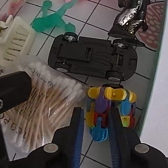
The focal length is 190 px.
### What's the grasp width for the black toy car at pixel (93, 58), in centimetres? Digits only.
3.4

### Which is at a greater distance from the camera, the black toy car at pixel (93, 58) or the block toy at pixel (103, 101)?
black toy car

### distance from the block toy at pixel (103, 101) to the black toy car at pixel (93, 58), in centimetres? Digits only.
4.1

